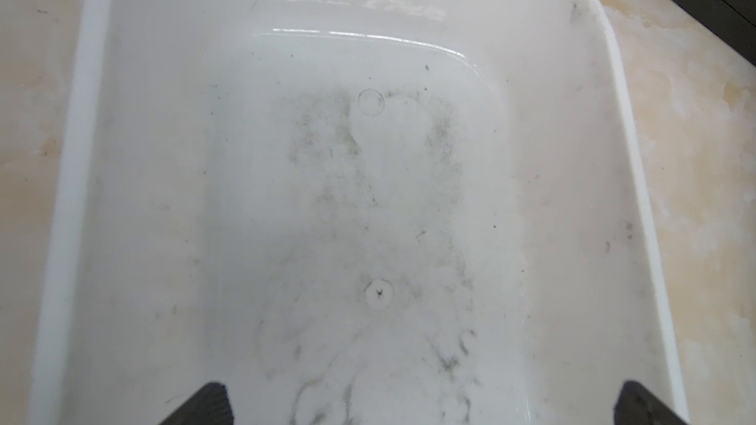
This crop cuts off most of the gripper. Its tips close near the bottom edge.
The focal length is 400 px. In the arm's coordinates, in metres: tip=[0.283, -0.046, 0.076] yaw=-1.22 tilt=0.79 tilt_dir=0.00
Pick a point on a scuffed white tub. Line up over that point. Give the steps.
Scuffed white tub: at (353, 224)
Going straight down, the gripper lands at: (370, 364)
Gap right in the image ≈ -0.009 m
Gap up in the image ≈ 0.052 m
Image right, in the arm's axes = (cos(yaw), sin(yaw)) = (cos(-1.22), sin(-1.22)) = (0.344, -0.939)
Image up, in the arm's axes = (-sin(yaw), cos(yaw)) = (0.939, 0.344)
Move = gap right × image right + gap up × image up = -0.009 × (0.344, -0.939) + 0.052 × (0.939, 0.344) = (0.046, 0.026) m
New position = tip + move = (0.283, -0.046) + (0.046, 0.026) = (0.329, -0.020) m
Length of the move = √(0.046² + 0.026²) = 0.053 m
Already lined up (within 0.02 m)? 0.053 ≥ 0.02, so no
